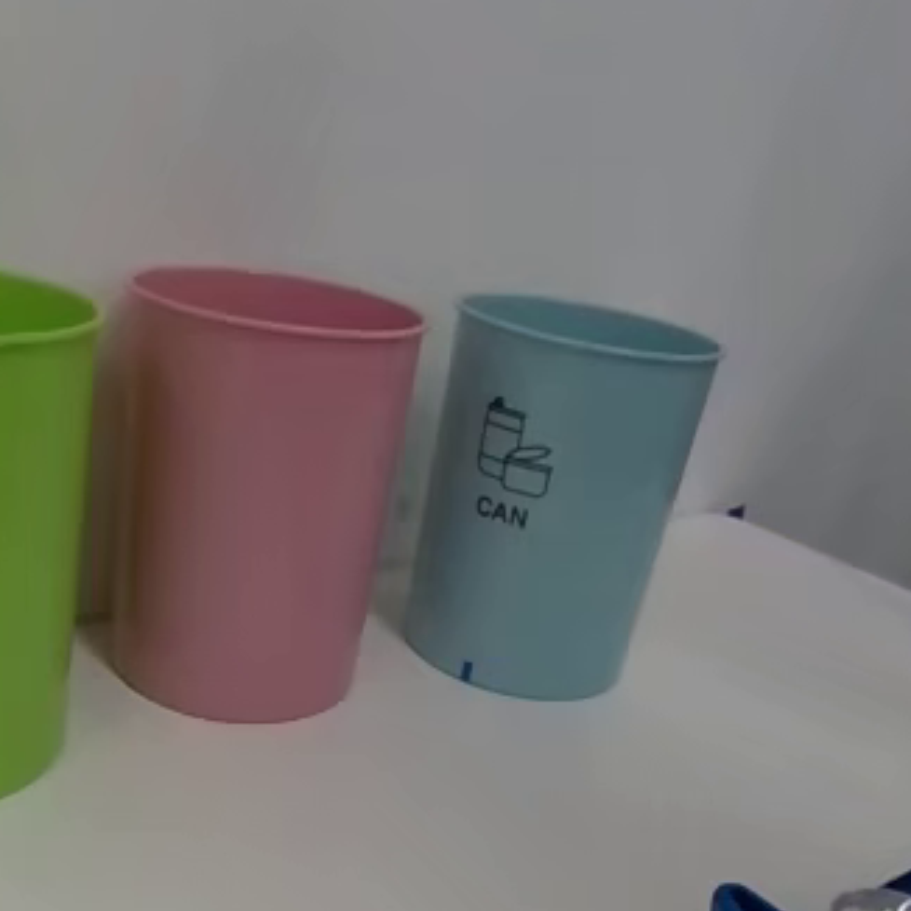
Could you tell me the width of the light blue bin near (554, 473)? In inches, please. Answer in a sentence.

The physical width of the light blue bin near (554, 473) comes out to 5.4 inches.

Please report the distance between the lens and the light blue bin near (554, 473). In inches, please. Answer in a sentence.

Measured from the camera, the light blue bin near (554, 473) is 23.5 inches away.

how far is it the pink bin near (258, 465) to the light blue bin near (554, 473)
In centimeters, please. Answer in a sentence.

From the pink bin near (258, 465) to the light blue bin near (554, 473) it is 17.5 centimeters.

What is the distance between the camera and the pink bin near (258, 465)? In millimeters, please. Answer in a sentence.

The pink bin near (258, 465) lies at roughly 520 millimeters from the camera.

